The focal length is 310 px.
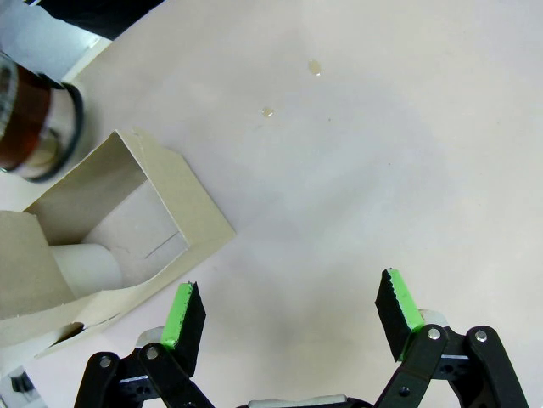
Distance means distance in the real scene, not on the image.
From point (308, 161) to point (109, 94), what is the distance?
0.702ft

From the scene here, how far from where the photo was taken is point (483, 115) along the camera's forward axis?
219 mm

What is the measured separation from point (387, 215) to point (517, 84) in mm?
195

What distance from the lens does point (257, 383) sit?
239mm

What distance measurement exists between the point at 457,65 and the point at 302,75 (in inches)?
5.75

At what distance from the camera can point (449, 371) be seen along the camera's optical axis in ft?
0.273

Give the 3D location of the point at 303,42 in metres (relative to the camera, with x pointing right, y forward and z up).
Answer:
(0.028, 0.245, 0.146)

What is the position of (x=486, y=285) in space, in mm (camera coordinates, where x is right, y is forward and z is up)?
(185, 214, -66)

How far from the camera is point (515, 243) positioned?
0.211 metres

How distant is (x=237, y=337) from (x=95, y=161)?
0.176 meters

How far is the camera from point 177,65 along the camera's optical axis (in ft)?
0.856

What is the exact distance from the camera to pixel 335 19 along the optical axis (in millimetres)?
241

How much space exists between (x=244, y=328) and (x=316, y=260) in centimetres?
8.3

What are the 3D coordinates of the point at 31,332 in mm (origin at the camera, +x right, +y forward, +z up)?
(-122, 114, -63)

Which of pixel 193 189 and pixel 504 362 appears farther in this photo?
pixel 193 189

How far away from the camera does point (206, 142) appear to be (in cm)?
25.3

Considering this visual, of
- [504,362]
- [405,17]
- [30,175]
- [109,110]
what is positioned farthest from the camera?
[109,110]

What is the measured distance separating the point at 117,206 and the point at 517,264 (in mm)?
370

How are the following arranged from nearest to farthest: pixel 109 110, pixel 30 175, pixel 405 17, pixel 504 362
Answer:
pixel 504 362 → pixel 30 175 → pixel 405 17 → pixel 109 110

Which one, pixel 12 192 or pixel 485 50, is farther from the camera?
pixel 12 192

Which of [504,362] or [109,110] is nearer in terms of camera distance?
[504,362]

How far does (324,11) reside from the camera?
0.243 metres

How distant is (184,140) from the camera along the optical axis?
0.841ft
